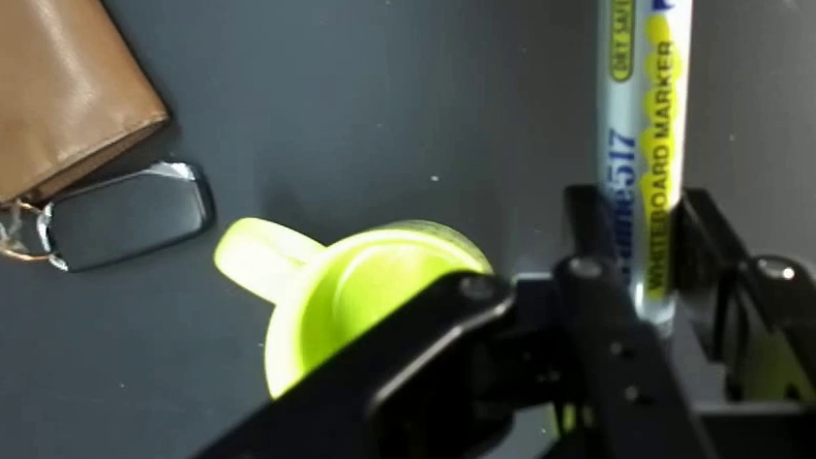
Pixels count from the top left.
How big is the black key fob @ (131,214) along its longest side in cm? 7.5 cm
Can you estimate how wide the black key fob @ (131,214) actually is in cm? 3.5 cm
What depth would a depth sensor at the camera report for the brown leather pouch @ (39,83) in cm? 32.5 cm
